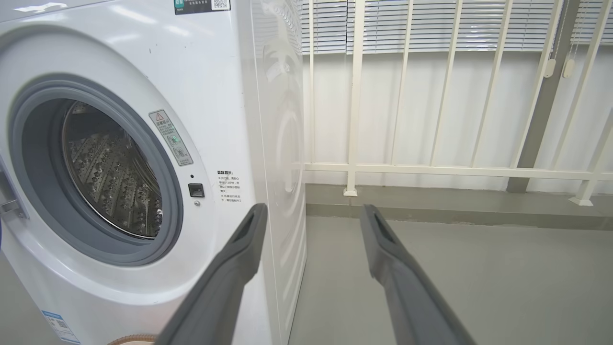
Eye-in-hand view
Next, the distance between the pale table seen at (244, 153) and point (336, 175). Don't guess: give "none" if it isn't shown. none
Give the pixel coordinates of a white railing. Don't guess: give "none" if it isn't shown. (430, 168)
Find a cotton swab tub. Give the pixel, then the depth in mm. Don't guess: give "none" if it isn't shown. none
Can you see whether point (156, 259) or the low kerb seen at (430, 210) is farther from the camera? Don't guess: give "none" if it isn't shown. The low kerb seen at (430, 210).
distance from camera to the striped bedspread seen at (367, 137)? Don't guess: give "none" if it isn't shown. none
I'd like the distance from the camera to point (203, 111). 294 millimeters.
